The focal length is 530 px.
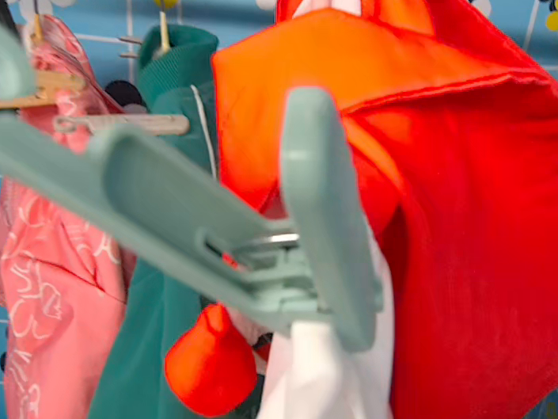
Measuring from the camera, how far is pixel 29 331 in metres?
0.35

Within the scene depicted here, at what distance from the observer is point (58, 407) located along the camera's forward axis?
1.128ft

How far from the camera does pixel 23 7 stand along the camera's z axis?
664 mm

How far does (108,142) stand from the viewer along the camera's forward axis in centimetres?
6.8

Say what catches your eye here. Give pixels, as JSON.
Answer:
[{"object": "pale green clothespin", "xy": [164, 208]}]
